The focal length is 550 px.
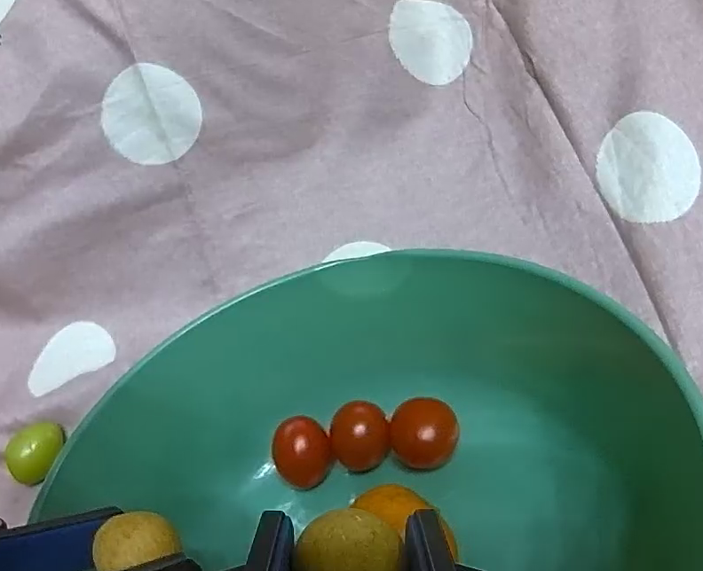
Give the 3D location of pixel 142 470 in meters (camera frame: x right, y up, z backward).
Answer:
(-0.082, -0.070, -0.194)

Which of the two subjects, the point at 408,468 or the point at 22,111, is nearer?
the point at 408,468

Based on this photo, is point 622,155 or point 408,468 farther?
point 622,155

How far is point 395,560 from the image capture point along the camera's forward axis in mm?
101

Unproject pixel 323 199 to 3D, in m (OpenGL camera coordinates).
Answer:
(-0.019, 0.059, -0.367)

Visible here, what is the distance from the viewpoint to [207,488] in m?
0.214

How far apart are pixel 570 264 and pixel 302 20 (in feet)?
0.752

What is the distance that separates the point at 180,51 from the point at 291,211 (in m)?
0.133

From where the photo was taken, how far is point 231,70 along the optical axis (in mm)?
335

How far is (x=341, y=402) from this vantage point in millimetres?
233

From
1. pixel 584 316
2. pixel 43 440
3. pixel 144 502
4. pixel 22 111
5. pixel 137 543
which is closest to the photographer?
pixel 137 543

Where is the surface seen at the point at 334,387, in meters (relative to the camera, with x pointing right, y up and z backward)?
(-0.007, -0.044, -0.232)

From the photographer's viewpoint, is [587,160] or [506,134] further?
[506,134]

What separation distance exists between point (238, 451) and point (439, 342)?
0.321ft

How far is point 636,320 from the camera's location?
0.143 m

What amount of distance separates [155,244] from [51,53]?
15.9 cm

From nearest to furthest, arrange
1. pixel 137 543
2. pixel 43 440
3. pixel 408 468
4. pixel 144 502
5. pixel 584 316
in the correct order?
pixel 137 543, pixel 584 316, pixel 144 502, pixel 408 468, pixel 43 440

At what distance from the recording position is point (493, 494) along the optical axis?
194 millimetres

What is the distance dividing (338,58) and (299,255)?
0.455 feet

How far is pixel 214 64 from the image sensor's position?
0.330 m

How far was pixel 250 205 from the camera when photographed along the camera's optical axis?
36.4 cm

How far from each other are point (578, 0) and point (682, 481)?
0.313 metres

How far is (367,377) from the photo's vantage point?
0.754 feet
